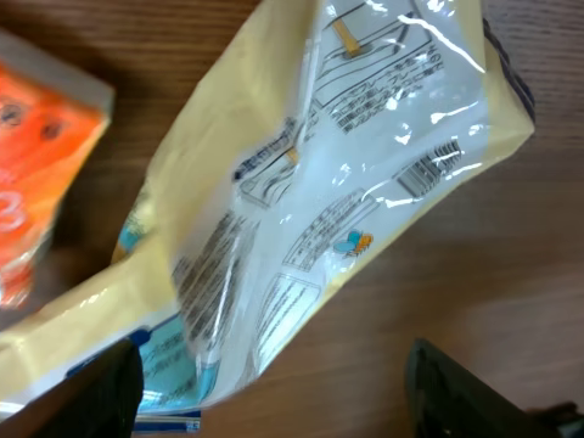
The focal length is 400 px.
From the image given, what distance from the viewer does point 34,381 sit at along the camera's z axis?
0.115 m

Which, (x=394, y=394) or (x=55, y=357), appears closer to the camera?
(x=55, y=357)

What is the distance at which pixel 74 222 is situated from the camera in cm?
13.9

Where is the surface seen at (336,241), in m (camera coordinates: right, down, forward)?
(0.017, 0.009, 0.155)

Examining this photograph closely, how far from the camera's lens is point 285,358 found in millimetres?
233

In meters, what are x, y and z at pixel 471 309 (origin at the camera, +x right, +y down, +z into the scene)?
(0.119, 0.060, 0.266)

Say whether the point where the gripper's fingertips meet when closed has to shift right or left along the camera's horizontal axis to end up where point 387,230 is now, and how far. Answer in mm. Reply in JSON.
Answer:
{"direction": "right", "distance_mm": 45}

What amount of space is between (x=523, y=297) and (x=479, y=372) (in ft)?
0.316

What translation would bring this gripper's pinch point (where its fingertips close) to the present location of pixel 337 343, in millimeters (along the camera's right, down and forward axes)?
(33, 42, 146)

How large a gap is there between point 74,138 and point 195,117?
0.103 feet

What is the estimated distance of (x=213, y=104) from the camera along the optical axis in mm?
106

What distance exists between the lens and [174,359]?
0.119 m

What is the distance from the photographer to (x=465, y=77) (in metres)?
0.119

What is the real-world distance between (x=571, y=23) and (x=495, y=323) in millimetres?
206

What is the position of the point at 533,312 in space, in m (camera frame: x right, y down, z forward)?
(0.178, 0.069, 0.297)

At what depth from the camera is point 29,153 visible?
0.090 metres

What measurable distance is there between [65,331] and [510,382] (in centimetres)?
39.5

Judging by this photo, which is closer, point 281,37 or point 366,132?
point 281,37

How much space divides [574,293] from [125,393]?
1.073 feet

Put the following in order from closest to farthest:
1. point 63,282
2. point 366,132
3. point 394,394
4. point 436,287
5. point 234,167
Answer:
point 234,167, point 366,132, point 63,282, point 436,287, point 394,394

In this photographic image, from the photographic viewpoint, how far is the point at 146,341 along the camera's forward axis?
11.9 centimetres

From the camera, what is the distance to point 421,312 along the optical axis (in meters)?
0.249

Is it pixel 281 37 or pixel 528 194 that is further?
pixel 528 194

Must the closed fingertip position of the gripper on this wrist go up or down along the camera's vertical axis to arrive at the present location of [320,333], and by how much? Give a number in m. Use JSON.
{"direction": "down", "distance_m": 0.032}

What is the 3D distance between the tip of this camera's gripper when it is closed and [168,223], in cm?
4.7

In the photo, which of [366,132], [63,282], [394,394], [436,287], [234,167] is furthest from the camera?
[394,394]
